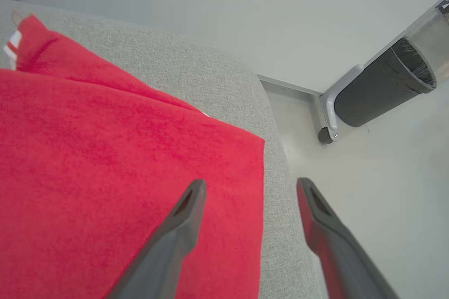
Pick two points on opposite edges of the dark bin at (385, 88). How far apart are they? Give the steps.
Real size ≈ 40.2 cm
Edges: (344, 122), (423, 58)
Size in pixels = sqrt((423 - 344)^2 + (122 - 58)^2) = 102 px
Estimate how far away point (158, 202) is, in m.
0.144
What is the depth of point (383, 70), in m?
0.794
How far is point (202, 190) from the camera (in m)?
0.101
